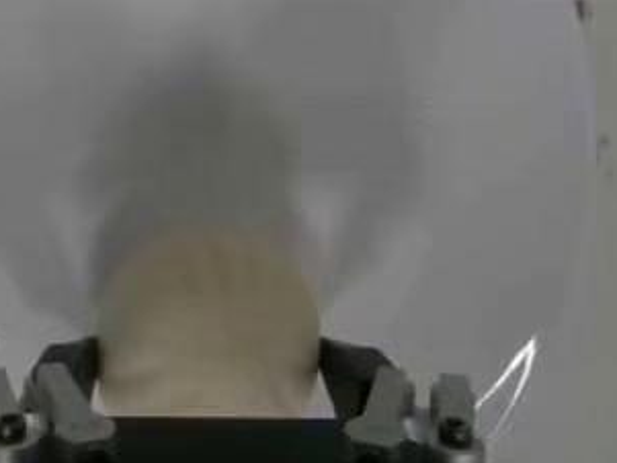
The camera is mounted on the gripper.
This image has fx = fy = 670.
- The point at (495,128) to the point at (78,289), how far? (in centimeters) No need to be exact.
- 17 cm.
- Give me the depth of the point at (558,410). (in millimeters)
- 299 mm.
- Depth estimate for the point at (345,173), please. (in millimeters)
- 260 mm.
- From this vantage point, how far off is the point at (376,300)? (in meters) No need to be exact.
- 0.27 m.
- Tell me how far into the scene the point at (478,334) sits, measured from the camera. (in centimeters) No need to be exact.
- 28 cm.
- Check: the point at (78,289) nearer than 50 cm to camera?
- Yes.
